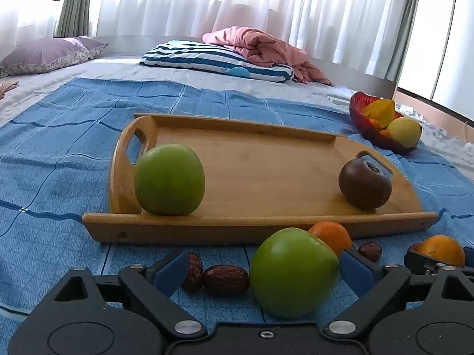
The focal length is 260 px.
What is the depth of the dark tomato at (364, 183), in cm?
29.5
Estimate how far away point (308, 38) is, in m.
1.54
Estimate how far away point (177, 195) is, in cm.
18.1
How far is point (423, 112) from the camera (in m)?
1.39
